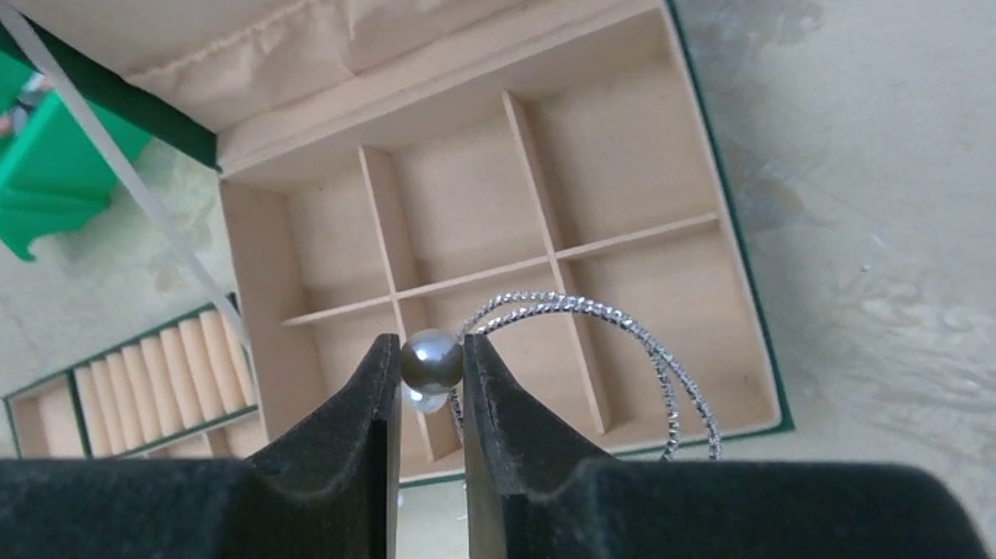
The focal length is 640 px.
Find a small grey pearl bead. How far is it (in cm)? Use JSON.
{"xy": [430, 358], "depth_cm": 13.7}
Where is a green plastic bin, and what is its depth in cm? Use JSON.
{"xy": [40, 169], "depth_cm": 36.8}
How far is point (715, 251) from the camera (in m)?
0.283
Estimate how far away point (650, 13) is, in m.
0.244
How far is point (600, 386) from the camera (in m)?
0.291
